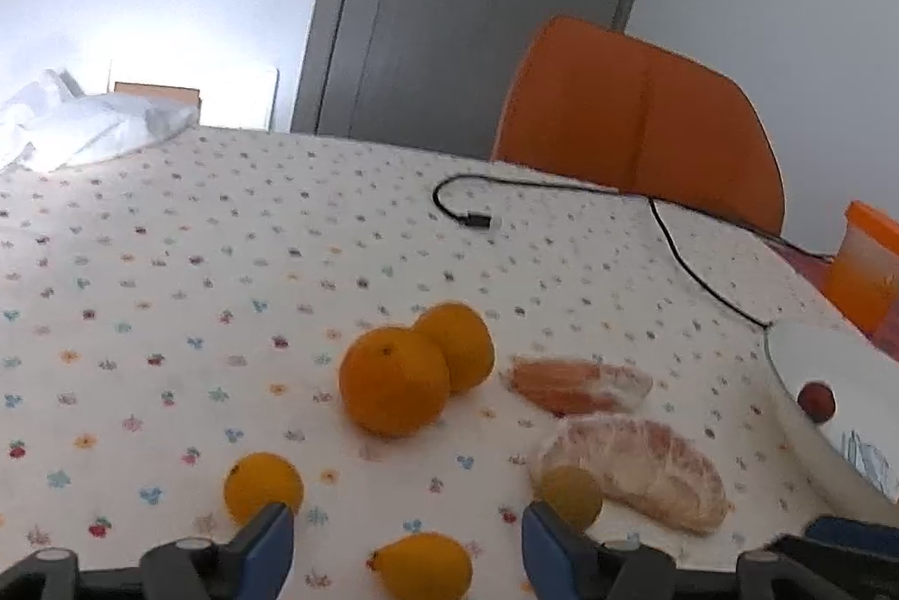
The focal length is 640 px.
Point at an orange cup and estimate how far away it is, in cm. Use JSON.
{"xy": [876, 260], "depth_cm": 49.0}
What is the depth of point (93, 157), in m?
0.384
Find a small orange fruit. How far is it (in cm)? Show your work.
Position in the image: (392, 376)
Edges: (343, 357), (443, 407)
Span in the image = sqrt((443 - 343)^2 + (407 - 357)^2) = 112 px
Actual span: about 4.1 cm
Depth = focal length * actual span / span in the image = 640 * 4.1 / 112 = 23.4 cm
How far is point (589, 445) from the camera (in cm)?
24.9
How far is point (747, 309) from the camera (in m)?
0.457
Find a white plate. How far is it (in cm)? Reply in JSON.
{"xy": [895, 427], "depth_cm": 34.4}
